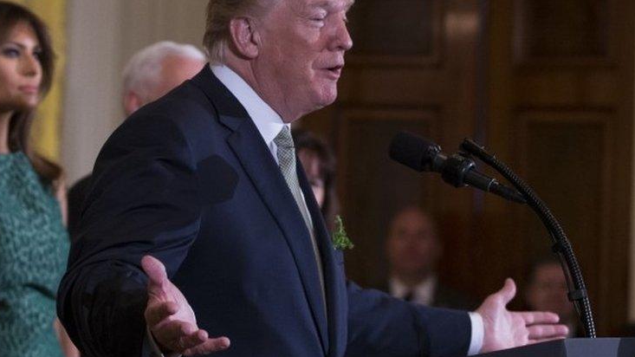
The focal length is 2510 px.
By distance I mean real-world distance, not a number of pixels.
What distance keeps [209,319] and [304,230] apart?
0.90 ft

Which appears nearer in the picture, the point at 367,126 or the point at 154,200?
the point at 154,200

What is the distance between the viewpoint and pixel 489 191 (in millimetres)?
3969

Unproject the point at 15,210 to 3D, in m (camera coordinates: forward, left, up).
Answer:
(6.16, 0.74, -0.08)

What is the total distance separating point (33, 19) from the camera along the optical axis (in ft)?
21.1

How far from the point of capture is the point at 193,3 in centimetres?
1128

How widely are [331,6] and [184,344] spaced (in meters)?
1.35

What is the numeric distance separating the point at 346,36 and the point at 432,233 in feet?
23.5

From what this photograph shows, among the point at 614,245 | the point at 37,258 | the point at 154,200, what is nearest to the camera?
the point at 154,200

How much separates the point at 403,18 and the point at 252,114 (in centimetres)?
799

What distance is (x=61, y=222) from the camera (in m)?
6.42

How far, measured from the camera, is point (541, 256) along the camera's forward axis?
11858mm

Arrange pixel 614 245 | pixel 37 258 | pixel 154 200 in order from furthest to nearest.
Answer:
pixel 614 245 → pixel 37 258 → pixel 154 200

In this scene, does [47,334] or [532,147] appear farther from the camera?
[532,147]

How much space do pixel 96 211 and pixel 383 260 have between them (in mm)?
8512

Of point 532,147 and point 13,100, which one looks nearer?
point 13,100

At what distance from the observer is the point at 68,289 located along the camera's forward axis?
135 inches

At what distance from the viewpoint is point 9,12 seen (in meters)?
6.38

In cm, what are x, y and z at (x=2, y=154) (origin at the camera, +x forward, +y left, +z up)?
(629, 79, 6)

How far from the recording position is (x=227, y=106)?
160 inches

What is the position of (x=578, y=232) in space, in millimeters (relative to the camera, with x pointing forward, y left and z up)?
(11811, -1227, -255)

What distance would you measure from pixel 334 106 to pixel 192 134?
8.41 meters

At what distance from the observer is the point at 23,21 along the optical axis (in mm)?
6394
